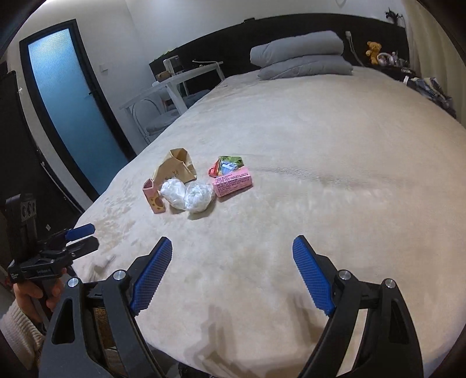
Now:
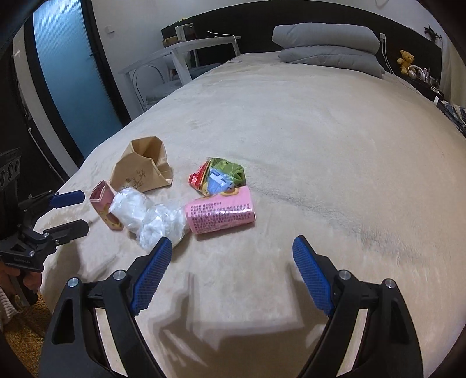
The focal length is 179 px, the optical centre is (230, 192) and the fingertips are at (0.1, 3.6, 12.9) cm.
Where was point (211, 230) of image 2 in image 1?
[228, 192]
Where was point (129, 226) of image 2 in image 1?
[174, 201]
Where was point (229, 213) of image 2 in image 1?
[237, 178]
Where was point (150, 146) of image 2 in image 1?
[179, 155]
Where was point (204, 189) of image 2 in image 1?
[219, 174]
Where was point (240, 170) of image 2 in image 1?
[240, 159]
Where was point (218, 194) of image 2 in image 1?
[229, 173]
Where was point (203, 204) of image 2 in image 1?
[221, 177]
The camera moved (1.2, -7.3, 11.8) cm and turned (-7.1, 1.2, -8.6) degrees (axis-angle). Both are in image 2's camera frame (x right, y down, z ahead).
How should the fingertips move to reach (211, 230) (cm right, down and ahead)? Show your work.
Match in image 1: (228, 192)
Lens distortion: small
Without the rotation = (228, 192) rotated by (7.1, -1.2, 8.6) degrees = (226, 169)
Parallax in y = 169 − 230 = -61 px
Pixels from centre = 169 − 192 = -23 px
Depth = (focal length × move down − pixels from centre × move ahead) ÷ parallax = (179 × (-7.3) − (-23) × 11.8) ÷ (-61) = (-1306.7 − (-271.4)) ÷ (-61) = -1035.3 ÷ (-61) = 17.0 cm
Right of the camera = (x − centre x) × depth ÷ focal length = (211 − 230) × 17.0 ÷ 179 = -1.8 cm
Down from the camera = (y − centre y) × depth ÷ focal length = (230 − 192) × 17.0 ÷ 179 = 3.6 cm
Offset = (right, down, depth) − fingertips = (-1.8, 3.6, 17.0) − (0.1, 3.6, 12.9) = (-1.9, 0.0, 4.1) cm
Would closing now pinch that exact spot? no
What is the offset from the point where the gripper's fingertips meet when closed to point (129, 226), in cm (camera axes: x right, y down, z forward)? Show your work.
Match in image 1: (174, 201)
Lens distortion: too large to triangulate
Depth by eye ≈ 17.3 cm
Right of the camera ≈ -11.2 cm
Down from the camera ≈ 3.7 cm
Offset = (right, down, depth) − fingertips = (-11.2, 3.7, 17.3) − (0.1, 3.6, 12.9) = (-11.3, 0.1, 4.4) cm
Would closing now pinch that exact spot? no
